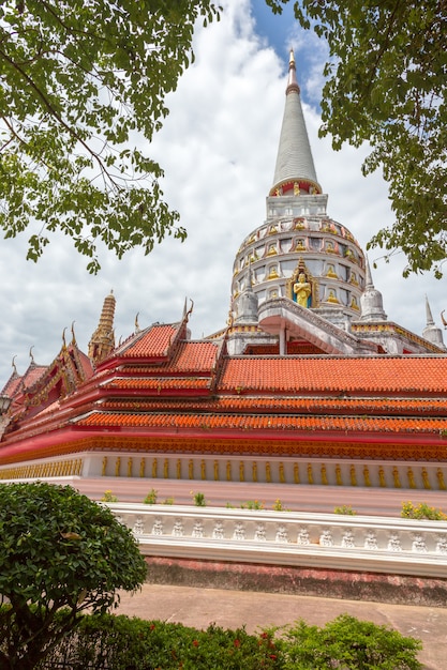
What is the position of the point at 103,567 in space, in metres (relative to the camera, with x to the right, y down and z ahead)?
(-0.86, 1.67, 2.98)

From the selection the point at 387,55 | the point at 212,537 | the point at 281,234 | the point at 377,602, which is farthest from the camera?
the point at 281,234

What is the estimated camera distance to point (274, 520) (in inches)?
280

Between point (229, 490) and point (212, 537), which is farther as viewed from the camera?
point (229, 490)

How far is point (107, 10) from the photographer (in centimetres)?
541

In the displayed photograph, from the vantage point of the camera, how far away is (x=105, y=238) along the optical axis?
776 centimetres

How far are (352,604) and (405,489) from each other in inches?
155

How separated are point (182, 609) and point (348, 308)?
3252cm

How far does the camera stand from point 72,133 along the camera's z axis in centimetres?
644

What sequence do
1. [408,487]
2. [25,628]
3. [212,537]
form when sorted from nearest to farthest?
[25,628] → [212,537] → [408,487]

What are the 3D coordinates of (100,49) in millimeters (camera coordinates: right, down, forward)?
(-1823, -4224, 6133)

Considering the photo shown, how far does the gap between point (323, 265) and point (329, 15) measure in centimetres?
3253

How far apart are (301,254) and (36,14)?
108ft

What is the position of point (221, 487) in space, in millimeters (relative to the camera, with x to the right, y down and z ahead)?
(-51, 3622, 9836)

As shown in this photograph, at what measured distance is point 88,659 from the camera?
10.8 feet

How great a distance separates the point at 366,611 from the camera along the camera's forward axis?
557 cm

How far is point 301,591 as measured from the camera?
6.33m

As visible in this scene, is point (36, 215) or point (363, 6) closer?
point (363, 6)

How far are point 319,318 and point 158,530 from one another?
17964mm

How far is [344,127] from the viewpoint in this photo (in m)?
6.10

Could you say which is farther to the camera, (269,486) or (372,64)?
(269,486)

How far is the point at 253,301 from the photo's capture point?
97.6ft

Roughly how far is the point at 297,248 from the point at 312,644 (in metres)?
35.8
